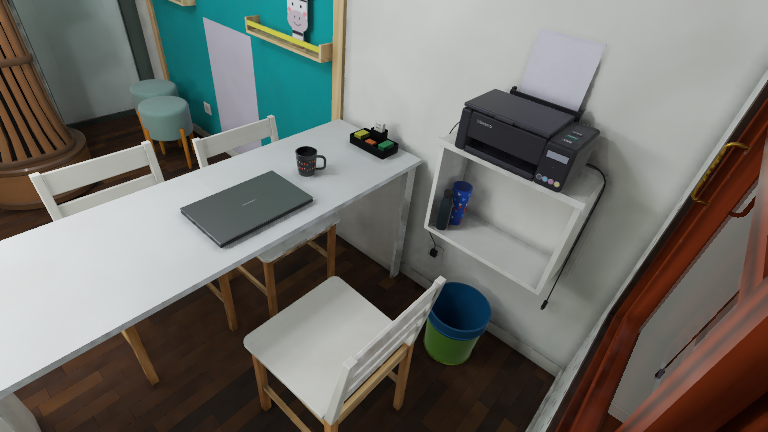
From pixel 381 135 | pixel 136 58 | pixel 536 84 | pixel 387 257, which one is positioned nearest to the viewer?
pixel 536 84

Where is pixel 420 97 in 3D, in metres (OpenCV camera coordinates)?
(0.155, -0.504, 1.707)

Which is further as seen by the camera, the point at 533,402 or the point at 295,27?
the point at 295,27

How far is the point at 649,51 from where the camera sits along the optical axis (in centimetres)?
112.6

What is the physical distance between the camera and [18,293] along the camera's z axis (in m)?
1.048

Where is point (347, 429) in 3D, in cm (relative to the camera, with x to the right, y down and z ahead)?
(-14.4, 84.1, 158.0)

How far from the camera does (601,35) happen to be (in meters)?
1.185

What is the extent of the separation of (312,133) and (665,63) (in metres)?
1.372

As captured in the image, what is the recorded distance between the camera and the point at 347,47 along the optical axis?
1.860m

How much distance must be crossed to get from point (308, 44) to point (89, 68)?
2270mm

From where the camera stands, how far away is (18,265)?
3.675ft

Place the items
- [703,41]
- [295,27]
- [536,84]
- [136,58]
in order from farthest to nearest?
1. [136,58]
2. [295,27]
3. [536,84]
4. [703,41]

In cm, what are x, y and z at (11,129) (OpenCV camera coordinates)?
(-201.1, -46.7, 216.6)

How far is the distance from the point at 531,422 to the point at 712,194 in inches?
47.20

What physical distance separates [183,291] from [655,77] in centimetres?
145.7

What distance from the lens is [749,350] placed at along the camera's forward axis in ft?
0.879

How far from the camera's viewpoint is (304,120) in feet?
7.561

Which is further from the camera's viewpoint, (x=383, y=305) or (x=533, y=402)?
(x=383, y=305)

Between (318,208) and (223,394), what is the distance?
0.886 meters

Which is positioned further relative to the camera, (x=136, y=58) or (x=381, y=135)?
(x=136, y=58)

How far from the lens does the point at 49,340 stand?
3.126 ft

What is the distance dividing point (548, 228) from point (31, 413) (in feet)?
6.787

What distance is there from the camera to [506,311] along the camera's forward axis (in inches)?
74.65
